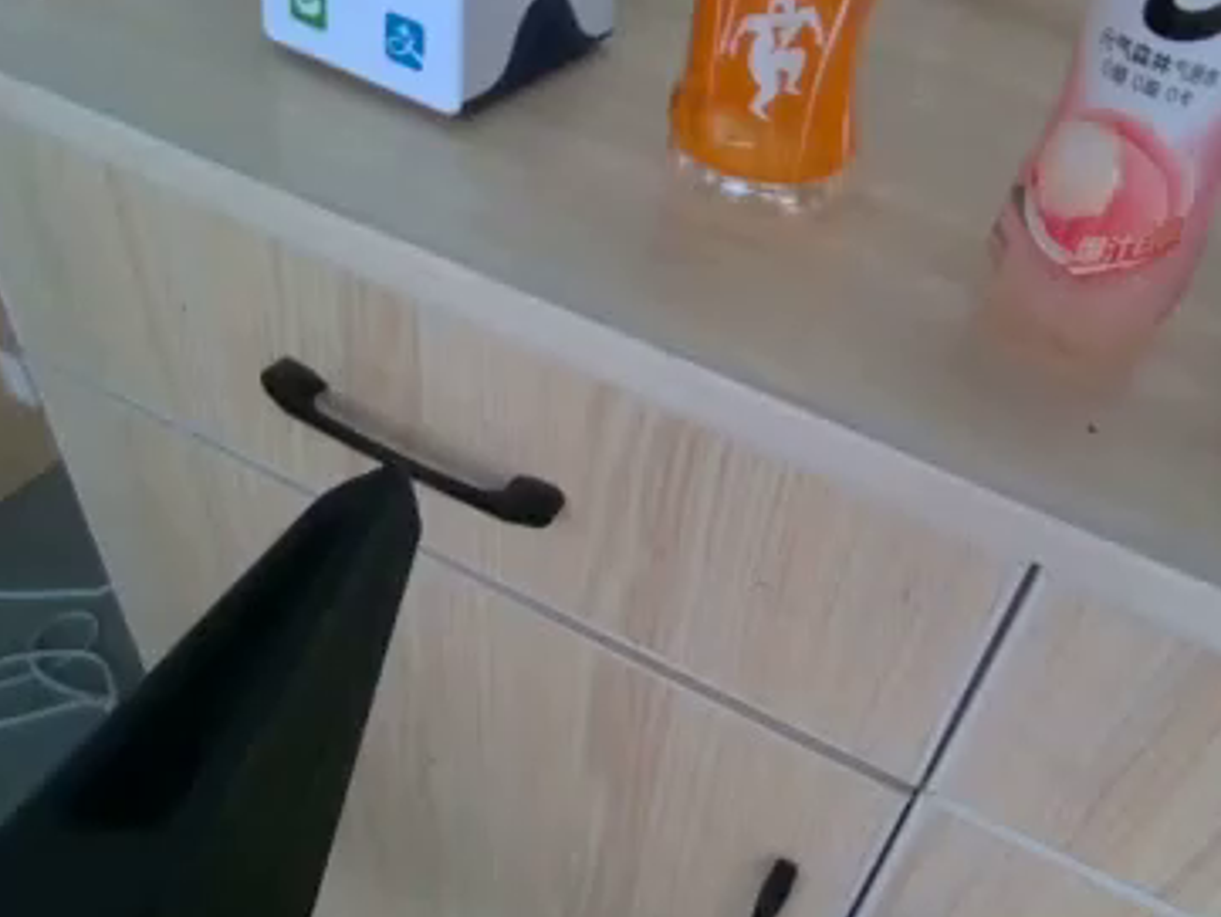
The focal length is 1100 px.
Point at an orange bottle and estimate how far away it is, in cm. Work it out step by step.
Pixel: (776, 52)
Opposite edges: (688, 44), (857, 74)
Size in pixels = sqrt((857 - 688)**2 + (74 - 44)**2) = 172 px
Actual size ~ 5.8 cm
Distance = focal length * actual size / size in pixels = 1100 * 5.8 / 172 = 37.1 cm
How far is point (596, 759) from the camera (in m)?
0.557
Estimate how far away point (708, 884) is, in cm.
60.1
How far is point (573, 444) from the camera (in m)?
0.393
